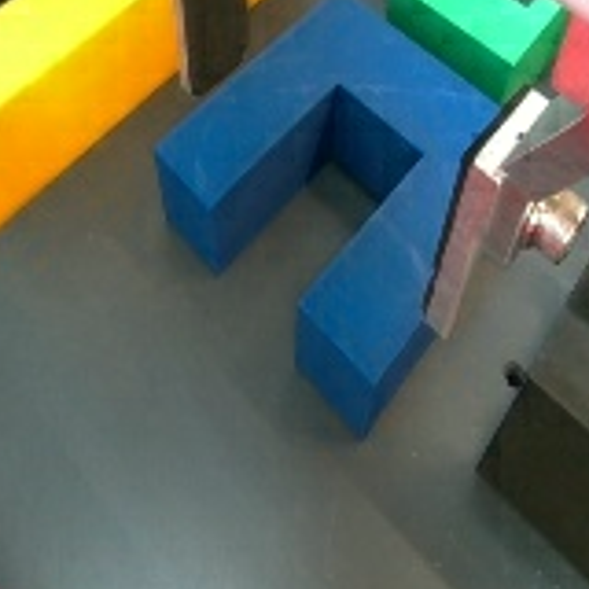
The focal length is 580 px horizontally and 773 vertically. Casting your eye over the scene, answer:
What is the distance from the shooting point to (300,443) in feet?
0.618

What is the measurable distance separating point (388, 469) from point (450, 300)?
0.065 m

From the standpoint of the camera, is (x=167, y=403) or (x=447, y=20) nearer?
(x=167, y=403)

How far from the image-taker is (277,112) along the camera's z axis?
20.9 cm

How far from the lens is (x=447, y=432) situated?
191 millimetres

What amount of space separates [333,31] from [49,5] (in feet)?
0.366

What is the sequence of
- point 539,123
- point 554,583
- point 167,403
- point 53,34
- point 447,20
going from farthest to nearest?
point 447,20, point 53,34, point 167,403, point 554,583, point 539,123

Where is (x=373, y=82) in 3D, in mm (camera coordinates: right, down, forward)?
(30, -60, 217)

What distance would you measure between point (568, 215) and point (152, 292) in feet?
0.473

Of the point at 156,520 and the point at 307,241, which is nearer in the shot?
the point at 156,520

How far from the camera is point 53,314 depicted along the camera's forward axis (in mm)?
206

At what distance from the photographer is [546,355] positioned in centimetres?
19.7

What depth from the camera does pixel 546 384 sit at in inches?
5.69

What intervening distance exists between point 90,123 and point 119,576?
0.449 ft

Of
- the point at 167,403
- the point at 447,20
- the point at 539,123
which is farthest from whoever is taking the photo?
the point at 447,20

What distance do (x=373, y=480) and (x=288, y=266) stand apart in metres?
0.068

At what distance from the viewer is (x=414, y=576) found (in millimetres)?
172

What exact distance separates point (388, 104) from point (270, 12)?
98mm

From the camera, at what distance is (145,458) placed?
0.605ft

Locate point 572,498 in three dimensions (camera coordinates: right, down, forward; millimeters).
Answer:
(76, 42, 158)

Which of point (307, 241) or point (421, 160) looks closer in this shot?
point (421, 160)

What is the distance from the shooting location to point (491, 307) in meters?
0.212

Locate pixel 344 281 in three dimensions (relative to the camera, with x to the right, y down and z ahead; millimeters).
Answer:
(15, -3, 179)
